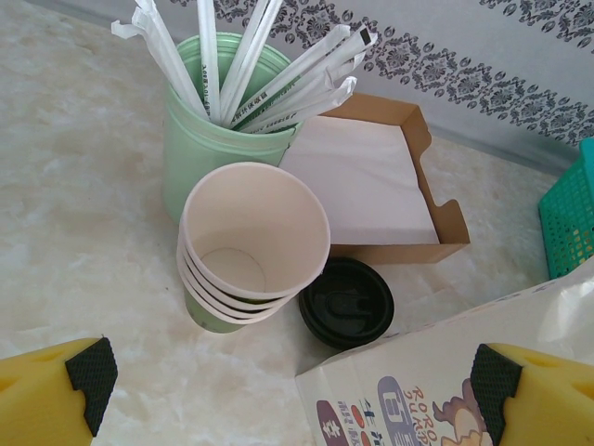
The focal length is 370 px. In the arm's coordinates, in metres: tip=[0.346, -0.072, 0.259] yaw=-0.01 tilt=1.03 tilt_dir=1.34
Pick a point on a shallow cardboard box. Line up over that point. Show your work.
Shallow cardboard box: pixel (364, 107)
Going straight down, the gripper lands at: (188, 414)
Error right in the image: about 0.167 m
Error up in the image: about 0.360 m
Image right, in the arm's axes = (cos(yaw), sin(yaw)) = (cos(-0.01), sin(-0.01)) = (1.000, -0.010)
Image up, in the arm's axes = (-sin(yaw), cos(yaw)) = (0.010, 1.000)
Move = error right * image right + error up * image up = 0.167 * (1.000, -0.010) + 0.360 * (0.010, 1.000) = (0.171, 0.358) m
New position = tip + move = (0.346, -0.072) + (0.171, 0.358) = (0.517, 0.286) m
Length of the move = sqrt(0.171^2 + 0.358^2) = 0.397 m
Already lined up (within 0.02 m)? 0.397 >= 0.02, so no
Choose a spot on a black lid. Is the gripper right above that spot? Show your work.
Black lid: pixel (347, 306)
Going straight down, the gripper lands at: (188, 414)
Error right in the image: about 0.135 m
Error up in the image: about 0.097 m
Image right, in the arm's axes = (cos(yaw), sin(yaw)) = (cos(-0.01), sin(-0.01)) = (1.000, -0.010)
Image up, in the arm's axes = (-sin(yaw), cos(yaw)) = (0.010, 1.000)
Move = error right * image right + error up * image up = 0.135 * (1.000, -0.010) + 0.097 * (0.010, 1.000) = (0.136, 0.096) m
New position = tip + move = (0.346, -0.072) + (0.136, 0.096) = (0.482, 0.024) m
Length of the move = sqrt(0.136^2 + 0.096^2) = 0.166 m
Lined up (within 0.02 m)? 0.166 >= 0.02, so no
